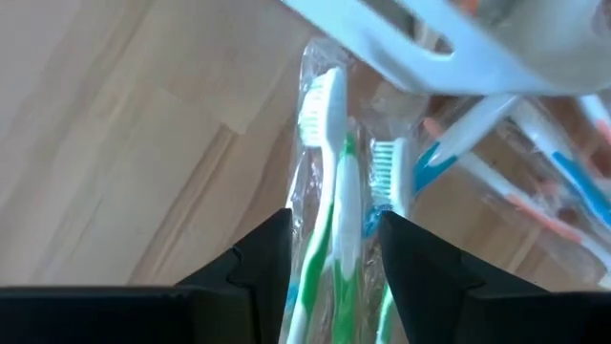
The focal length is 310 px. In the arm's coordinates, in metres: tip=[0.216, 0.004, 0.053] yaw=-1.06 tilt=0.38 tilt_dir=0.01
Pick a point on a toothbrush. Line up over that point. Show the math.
Toothbrush: at (470, 129)
Where the gripper would land: (318, 216)
Gap right in the picture: about 0.072 m
Gap up in the picture: about 0.039 m
Picture right, in the arm's axes = (cos(yaw), sin(yaw)) = (cos(-1.06), sin(-1.06)) = (0.489, -0.872)
Picture up, in the arm's axes = (-sin(yaw), cos(yaw)) = (0.872, 0.489)
Move = gap right * picture right + gap up * picture up = 0.072 * (0.489, -0.872) + 0.039 * (0.872, 0.489) = (0.069, -0.044) m
Target = tip + move = (0.216, 0.004) + (0.069, -0.044) = (0.285, -0.040) m
Distance to move = sqrt(0.069^2 + (-0.044)^2) = 0.082 m
Lined up before moving (within 0.02 m)? 0.082 >= 0.02, so no
